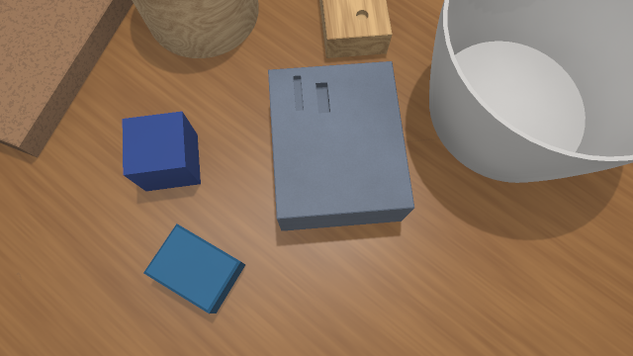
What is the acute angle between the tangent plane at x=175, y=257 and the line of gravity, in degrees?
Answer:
about 90 deg
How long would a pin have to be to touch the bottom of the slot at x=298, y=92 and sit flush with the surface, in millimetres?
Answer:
about 4 millimeters
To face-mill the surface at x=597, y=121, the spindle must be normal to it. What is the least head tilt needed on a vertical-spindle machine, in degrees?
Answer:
about 76 deg
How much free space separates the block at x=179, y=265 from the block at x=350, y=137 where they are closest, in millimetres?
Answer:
about 28 millimeters
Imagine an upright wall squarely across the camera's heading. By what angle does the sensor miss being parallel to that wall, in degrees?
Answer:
about 73 deg
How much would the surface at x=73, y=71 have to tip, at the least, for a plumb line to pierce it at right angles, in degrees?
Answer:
about 89 deg
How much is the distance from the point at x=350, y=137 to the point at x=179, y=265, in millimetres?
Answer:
about 114 millimeters
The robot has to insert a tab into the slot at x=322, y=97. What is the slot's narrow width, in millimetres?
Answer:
about 7 millimeters
